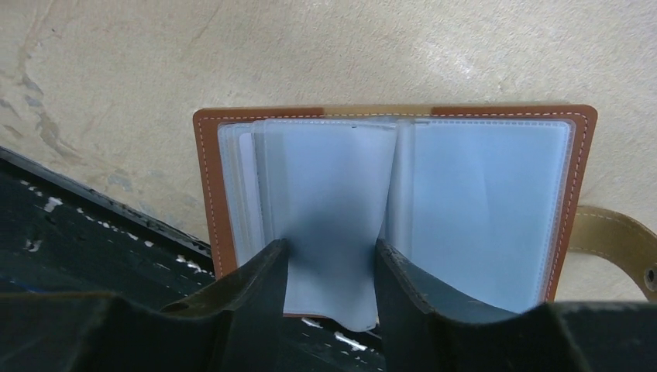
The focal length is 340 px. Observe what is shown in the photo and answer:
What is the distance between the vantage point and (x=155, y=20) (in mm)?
136

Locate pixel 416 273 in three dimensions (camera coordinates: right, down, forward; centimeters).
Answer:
(2.4, 2.5, 10.0)

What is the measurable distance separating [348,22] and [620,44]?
98mm

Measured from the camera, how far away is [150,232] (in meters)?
0.17

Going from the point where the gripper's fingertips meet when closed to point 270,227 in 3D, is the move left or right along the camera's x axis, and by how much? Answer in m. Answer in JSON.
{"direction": "left", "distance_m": 0.027}

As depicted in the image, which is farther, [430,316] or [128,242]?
[128,242]

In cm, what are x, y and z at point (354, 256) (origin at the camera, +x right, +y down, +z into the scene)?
(0.9, 2.9, 14.7)

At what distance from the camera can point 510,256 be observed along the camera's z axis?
0.468 feet

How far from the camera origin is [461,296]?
8.4 cm

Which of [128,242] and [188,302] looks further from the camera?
[128,242]

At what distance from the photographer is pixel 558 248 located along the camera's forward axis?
0.14 metres

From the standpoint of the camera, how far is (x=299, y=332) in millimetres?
178

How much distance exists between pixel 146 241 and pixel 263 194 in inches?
2.88

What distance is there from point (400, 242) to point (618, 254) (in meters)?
0.09

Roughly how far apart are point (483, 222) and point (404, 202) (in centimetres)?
3.4

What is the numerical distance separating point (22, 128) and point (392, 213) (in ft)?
0.59

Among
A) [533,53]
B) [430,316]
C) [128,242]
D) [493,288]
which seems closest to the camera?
[430,316]

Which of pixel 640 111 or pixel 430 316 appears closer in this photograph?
pixel 430 316

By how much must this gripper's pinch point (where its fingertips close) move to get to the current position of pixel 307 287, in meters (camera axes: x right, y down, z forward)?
(-0.011, 0.019, 0.008)

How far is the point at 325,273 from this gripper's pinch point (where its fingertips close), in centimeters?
1.2

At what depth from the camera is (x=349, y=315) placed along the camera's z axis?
159 mm

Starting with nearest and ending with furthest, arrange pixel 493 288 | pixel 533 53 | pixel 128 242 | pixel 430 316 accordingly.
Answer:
pixel 430 316 < pixel 533 53 < pixel 493 288 < pixel 128 242

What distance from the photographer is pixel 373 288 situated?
0.15 m

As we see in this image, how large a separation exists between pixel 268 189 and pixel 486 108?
94 mm

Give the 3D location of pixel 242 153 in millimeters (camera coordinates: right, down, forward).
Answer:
(-39, -16, 143)

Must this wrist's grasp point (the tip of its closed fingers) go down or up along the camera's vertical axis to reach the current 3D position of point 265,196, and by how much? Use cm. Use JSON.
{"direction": "up", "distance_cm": 2.4}

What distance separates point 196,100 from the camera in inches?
5.71
